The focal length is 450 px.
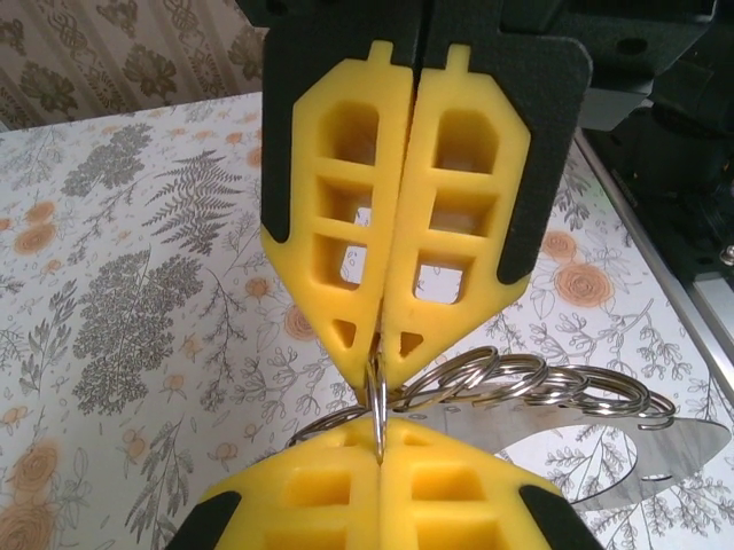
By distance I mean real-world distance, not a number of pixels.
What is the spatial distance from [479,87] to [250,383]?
27.8 centimetres

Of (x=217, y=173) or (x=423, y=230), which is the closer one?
(x=423, y=230)

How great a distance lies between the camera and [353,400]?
291 millimetres

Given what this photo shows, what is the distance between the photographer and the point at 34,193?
18.92 inches

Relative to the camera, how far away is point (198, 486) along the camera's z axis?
0.27 metres

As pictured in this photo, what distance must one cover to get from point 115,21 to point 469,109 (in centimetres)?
62.6

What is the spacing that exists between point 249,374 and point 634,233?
0.31 m

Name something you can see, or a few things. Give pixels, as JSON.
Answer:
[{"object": "keyring", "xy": [379, 416]}, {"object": "flat metal plate", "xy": [654, 453]}]

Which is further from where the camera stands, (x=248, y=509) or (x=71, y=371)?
(x=71, y=371)

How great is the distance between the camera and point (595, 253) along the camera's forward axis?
341 mm

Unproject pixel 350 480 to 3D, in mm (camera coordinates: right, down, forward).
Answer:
(-3, 32, 70)

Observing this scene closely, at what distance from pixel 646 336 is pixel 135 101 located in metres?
0.66

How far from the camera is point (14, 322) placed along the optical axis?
36.9 cm

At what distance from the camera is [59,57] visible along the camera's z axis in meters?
0.56

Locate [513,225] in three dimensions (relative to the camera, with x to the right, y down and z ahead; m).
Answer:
(0.025, -0.009, 0.078)

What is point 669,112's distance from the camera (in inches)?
12.68

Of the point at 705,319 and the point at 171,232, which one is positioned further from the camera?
the point at 171,232

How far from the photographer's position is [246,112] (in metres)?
0.53
